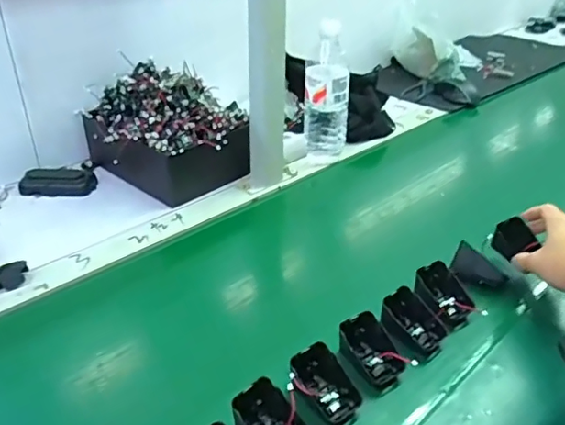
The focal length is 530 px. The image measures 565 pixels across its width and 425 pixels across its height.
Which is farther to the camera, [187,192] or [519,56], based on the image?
[519,56]

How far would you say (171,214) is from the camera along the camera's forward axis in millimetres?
762

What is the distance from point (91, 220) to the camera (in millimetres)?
757

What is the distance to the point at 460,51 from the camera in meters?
1.563

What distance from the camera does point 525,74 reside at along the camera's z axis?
1364 mm

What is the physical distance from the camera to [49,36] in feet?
2.584

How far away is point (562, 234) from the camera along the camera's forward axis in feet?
1.762

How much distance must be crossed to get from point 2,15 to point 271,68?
37.3cm

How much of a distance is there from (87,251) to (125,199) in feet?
0.481

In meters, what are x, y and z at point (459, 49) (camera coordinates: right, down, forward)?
(0.532, -0.489, 1.570)

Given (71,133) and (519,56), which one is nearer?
(71,133)

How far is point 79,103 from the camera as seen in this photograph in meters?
0.852

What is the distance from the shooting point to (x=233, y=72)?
2.962 feet

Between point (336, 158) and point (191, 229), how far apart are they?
29.6 centimetres

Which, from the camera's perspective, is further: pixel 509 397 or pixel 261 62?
pixel 261 62

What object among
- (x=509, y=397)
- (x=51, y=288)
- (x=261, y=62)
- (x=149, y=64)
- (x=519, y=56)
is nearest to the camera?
(x=509, y=397)

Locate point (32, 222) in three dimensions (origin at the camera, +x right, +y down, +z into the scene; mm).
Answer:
(-346, 14, 748)

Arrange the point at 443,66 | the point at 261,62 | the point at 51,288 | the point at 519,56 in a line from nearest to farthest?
the point at 51,288
the point at 261,62
the point at 443,66
the point at 519,56

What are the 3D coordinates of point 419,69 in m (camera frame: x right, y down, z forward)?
(0.348, -0.363, 1.331)

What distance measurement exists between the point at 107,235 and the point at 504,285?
0.513 meters

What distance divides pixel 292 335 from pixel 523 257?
2.137 ft

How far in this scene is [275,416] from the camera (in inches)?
18.19

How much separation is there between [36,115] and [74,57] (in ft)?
0.346
